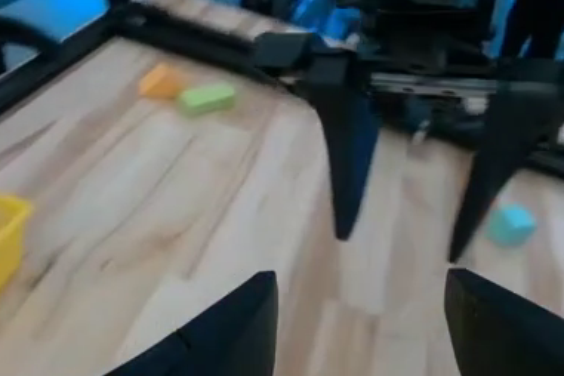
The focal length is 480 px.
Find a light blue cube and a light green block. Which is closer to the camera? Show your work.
Light blue cube: at (511, 227), depth ≈ 48.6 cm
Light green block: at (205, 99), depth ≈ 54.8 cm
Compare the depths: 48.6 < 54.8
Closer: light blue cube
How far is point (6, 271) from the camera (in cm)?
33.1
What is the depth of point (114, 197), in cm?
42.8
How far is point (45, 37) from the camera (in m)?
0.518
